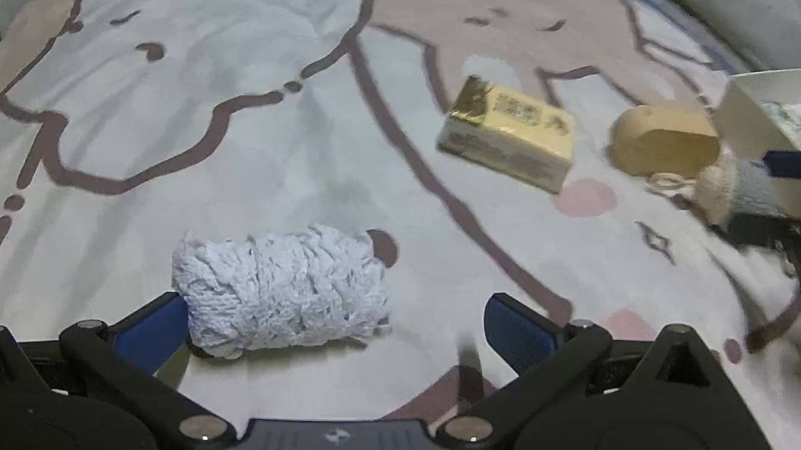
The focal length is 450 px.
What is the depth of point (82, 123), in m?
0.25
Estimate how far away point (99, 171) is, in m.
0.22
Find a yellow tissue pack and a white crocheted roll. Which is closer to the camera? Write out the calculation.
Yellow tissue pack: at (495, 126), depth: about 22.1 cm
White crocheted roll: at (311, 286), depth: about 14.2 cm
Depths: 14.2 < 22.1
Closer: white crocheted roll
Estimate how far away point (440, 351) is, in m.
0.16
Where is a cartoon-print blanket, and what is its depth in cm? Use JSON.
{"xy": [238, 99], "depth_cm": 27.5}
